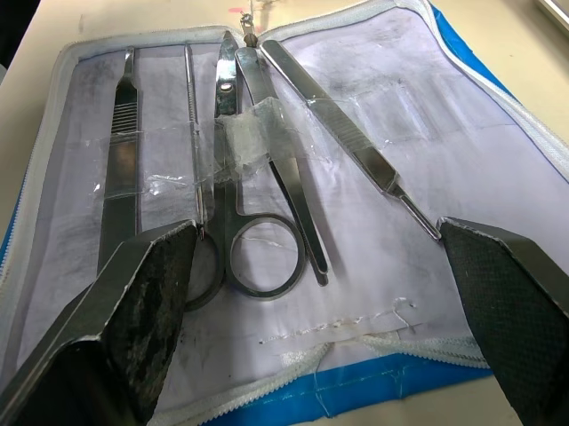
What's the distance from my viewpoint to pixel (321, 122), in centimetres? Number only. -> 12.4
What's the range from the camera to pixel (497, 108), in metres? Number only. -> 0.122
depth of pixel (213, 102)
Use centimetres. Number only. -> 13.2
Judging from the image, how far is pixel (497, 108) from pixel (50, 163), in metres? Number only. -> 0.154
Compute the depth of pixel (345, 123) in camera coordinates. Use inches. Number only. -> 4.7
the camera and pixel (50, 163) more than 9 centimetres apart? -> Yes.
